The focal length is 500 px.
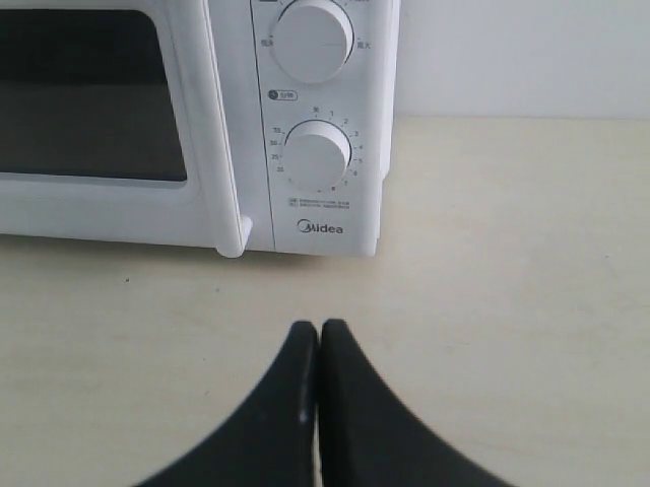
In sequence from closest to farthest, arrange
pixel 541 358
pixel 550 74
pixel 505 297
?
pixel 541 358 < pixel 505 297 < pixel 550 74

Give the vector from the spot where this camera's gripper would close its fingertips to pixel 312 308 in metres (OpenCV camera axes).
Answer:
(-0.008, 0.033, 0.252)

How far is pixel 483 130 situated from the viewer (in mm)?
613

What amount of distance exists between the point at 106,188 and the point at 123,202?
0.017 m

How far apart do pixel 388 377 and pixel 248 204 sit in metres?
0.160

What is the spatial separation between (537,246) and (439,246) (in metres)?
0.082

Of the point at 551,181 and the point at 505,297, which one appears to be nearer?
the point at 505,297

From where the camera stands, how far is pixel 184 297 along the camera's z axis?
38.7cm

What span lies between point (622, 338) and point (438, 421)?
148 mm

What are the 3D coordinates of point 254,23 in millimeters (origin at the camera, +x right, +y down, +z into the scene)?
(-41, -117, 297)

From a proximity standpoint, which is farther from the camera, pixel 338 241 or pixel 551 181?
pixel 551 181

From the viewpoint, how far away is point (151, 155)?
37.5 centimetres

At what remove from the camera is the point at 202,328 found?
0.360 metres

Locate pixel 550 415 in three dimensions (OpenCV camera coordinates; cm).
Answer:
(13.3, 11.3, 29.5)

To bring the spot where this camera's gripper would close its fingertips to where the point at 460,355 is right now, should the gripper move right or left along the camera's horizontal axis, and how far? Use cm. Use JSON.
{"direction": "right", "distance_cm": 9.1}

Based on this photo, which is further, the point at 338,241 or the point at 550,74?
the point at 550,74

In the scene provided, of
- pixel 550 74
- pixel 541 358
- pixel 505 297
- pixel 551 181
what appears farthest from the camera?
pixel 550 74

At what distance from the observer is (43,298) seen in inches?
15.42

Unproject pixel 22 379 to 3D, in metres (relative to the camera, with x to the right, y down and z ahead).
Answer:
(-0.196, 0.103, 0.329)

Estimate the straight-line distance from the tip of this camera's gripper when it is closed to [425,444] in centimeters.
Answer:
5.3

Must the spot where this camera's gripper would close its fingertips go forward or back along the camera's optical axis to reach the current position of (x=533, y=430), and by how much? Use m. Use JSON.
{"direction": "forward", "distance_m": 0.168}

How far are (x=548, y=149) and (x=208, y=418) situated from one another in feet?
1.514

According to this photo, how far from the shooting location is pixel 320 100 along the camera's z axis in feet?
1.042

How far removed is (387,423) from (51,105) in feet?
1.224

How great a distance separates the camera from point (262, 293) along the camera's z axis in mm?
387

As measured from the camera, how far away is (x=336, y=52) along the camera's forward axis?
11.18 inches

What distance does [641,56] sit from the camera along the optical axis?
564mm
